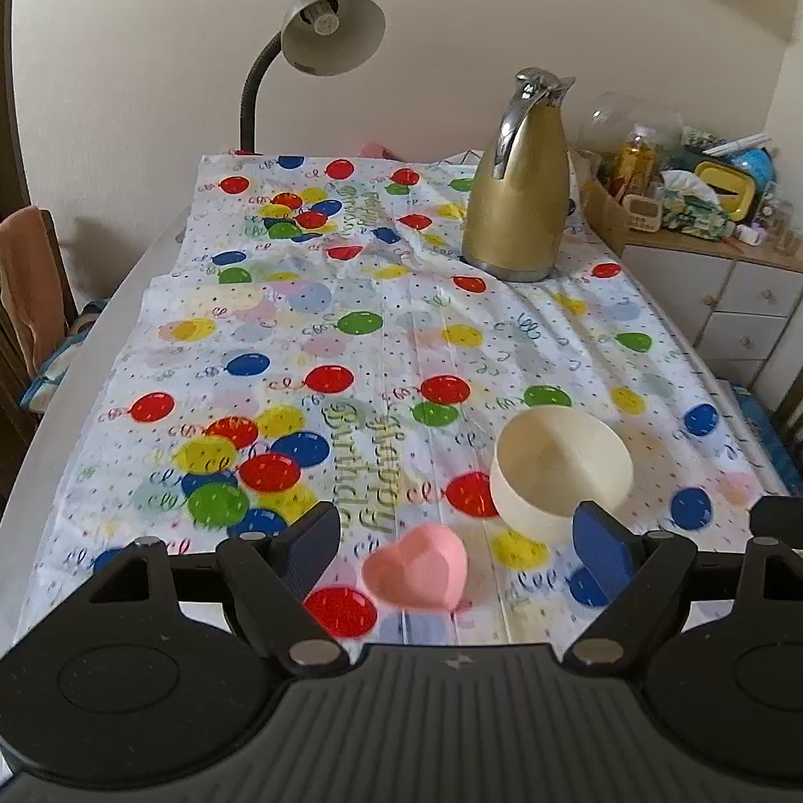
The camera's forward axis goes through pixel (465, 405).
Determine the 3D coordinates of the gold thermos jug in the camera frame, defined as x forward, y right, z down, and express them in inches.
=> [21.9, 3.0, -10.2]
If the camera's axes are x forward, y right, z down, what are the coordinates of the desk lamp relative to the camera, in inches?
=> [19.3, -6.8, -19.1]
